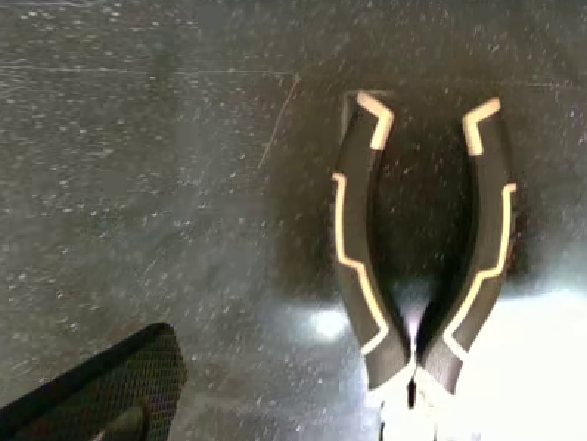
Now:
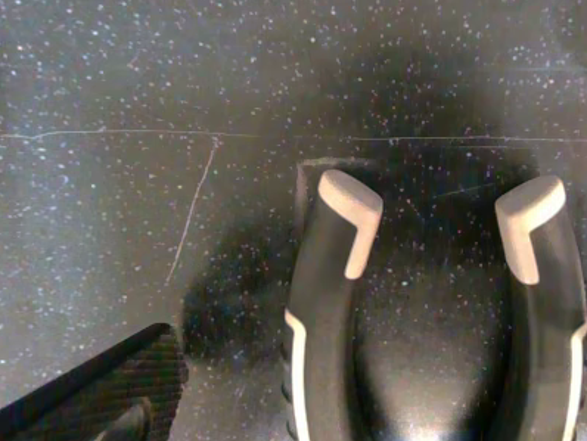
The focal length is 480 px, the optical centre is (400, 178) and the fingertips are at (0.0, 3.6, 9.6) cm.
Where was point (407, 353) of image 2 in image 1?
[407, 218]
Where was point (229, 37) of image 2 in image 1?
[309, 19]
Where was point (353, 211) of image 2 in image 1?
[377, 109]
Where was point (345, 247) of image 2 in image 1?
[371, 129]
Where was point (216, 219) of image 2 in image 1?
[292, 126]
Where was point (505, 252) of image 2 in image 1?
[465, 141]
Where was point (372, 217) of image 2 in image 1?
[388, 113]
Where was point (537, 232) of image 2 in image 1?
[481, 123]
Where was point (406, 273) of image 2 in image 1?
[408, 164]
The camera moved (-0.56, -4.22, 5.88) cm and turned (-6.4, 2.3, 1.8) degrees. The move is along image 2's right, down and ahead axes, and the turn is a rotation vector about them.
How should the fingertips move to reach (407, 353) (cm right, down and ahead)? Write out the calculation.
Match in image 1: (407, 218)
Lens distortion: small
Corrected for the turn = (407, 218) rotated by (6.4, -2.3, -1.8) degrees = (388, 164)
Disparity in y = 164 − 353 = -189 px
Pixels from centre = 164 − 178 = -14 px
Depth = (focal length × move down − pixels from centre × move ahead) / disparity = (480 × (-4.22) − (-14) × 5.88) / (-189) = (-2025.6 − (-82.32)) / (-189) = -1943.28 / (-189) = 10.3 cm
Right of the camera = (x − centre x) × depth / focal length = (407 − 400) × 10.3 / 480 = 0.2 cm
Down from the camera = (y − centre y) × depth / focal length = (353 − 178) × 10.3 / 480 = 3.8 cm
From the fingertips = (right, down, depth) − fingertips = (0.2, 3.8, 10.3) − (0.0, 3.6, 9.6) = (0.2, 0.2, 0.7) cm
Would the fingertips close on that exact spot? yes
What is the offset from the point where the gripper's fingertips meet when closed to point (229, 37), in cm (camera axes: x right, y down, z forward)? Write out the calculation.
Match in image 1: (309, 19)
Lens distortion: small
Corrected for the turn = (309, 19) rotated by (6.4, -2.3, -1.8) degrees = (278, -41)
Disparity in y = -41 − 37 = -78 px
Pixels from centre = -41 − 178 = -219 px
Depth = (focal length × move down − pixels from centre × move ahead) / disparity = (480 × (-4.22) − (-219) × 5.88) / (-78) = (-2025.6 − (-1287.72)) / (-78) = -737.88 / (-78) = 9.5 cm
Right of the camera = (x − centre x) × depth / focal length = (229 − 400) × 9.5 / 480 = -3.4 cm
Down from the camera = (y − centre y) × depth / focal length = (37 − 178) × 9.5 / 480 = -2.8 cm
From the fingertips = (right, down, depth) − fingertips = (-3.4, -2.8, 9.5) − (0.0, 3.6, 9.6) = (-3.4, -6.4, -0.1) cm
Would the fingertips close on that exact spot? no
